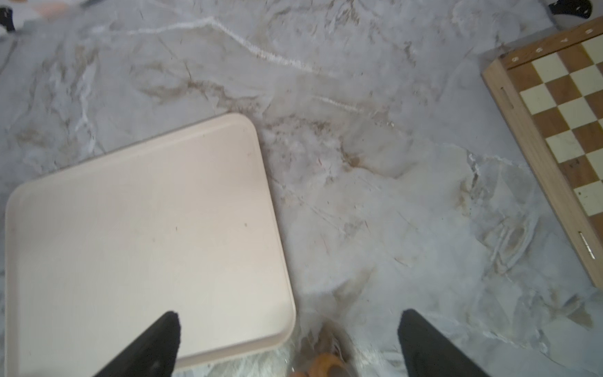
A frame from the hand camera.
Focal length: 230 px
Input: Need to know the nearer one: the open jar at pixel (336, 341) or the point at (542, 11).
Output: open jar at pixel (336, 341)
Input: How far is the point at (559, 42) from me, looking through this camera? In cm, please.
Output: 25.7
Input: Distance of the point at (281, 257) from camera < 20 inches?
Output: Yes.
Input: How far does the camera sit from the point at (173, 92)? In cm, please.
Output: 32.9
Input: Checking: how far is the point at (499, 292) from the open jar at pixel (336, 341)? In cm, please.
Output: 17.5
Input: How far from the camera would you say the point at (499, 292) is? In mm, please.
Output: 249
